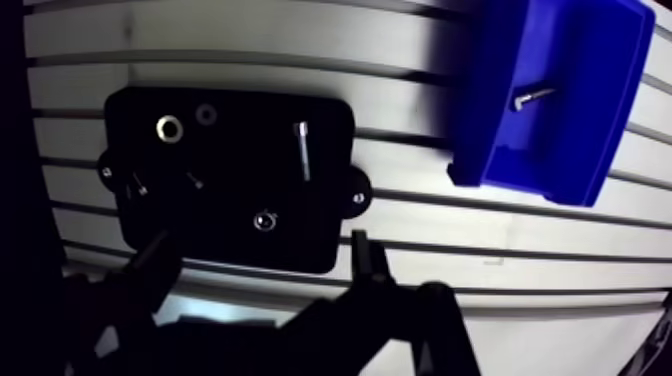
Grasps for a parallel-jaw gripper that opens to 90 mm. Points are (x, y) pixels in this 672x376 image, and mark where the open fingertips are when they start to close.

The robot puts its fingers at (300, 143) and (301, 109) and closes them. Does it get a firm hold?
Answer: No

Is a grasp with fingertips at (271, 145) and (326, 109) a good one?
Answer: Yes

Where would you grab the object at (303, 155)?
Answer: [[272, 148], [333, 144]]

